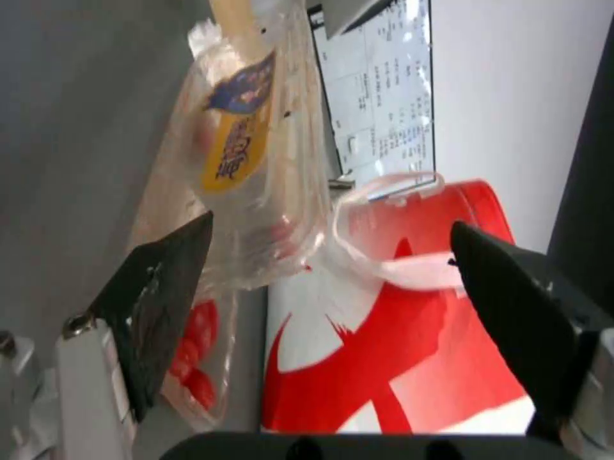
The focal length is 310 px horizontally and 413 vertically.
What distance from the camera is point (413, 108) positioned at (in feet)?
10.170

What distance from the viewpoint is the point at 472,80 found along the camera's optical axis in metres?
2.637

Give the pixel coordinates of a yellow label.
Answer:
(238, 144)

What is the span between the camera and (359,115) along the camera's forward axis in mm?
3575

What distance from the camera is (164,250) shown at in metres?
0.090

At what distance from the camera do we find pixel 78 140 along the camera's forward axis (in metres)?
0.168

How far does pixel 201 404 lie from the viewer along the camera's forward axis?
0.622 ft

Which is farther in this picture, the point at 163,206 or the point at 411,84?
the point at 411,84

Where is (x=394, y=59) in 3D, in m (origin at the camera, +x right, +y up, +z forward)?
(0.821, 1.190, 2.893)

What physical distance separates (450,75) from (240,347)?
2918 millimetres

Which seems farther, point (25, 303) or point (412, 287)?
point (412, 287)

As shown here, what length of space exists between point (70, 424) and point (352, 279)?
0.975 feet

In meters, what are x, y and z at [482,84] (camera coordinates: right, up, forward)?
(1.499, 0.926, 2.627)

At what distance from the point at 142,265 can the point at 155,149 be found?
0.564ft

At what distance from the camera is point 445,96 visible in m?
2.786

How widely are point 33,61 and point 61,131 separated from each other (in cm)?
2.6

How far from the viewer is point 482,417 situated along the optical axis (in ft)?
0.911

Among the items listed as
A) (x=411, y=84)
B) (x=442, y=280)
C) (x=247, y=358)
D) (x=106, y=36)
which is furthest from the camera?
(x=411, y=84)
